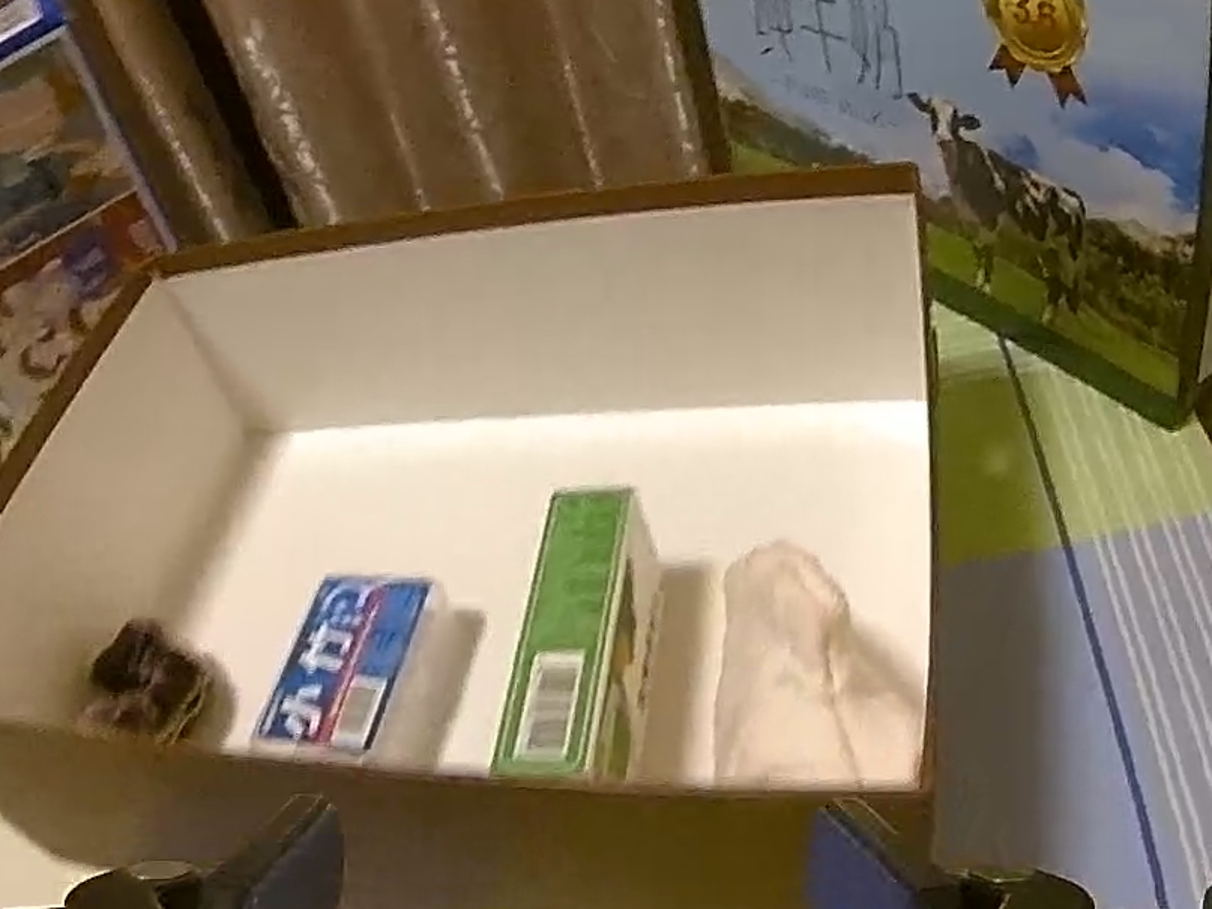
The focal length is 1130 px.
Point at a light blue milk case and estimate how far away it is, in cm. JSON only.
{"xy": [1016, 69], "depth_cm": 36.7}
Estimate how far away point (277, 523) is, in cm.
51.6
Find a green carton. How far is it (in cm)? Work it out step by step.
Pixel: (580, 633)
Edge pixels: (522, 624), (650, 650)
Size in the image = √((650 - 522)² + (650 - 624)²) = 131 px
Actual size ≈ 4.5 cm
Distance from the camera = focal length × actual size / size in the image = 1130 × 4.5 / 131 = 38.8 cm
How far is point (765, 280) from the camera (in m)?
0.426
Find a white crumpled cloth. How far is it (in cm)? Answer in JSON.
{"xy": [790, 663], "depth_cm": 32.5}
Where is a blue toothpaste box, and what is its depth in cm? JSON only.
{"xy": [347, 663], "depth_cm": 40.5}
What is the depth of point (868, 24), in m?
0.417
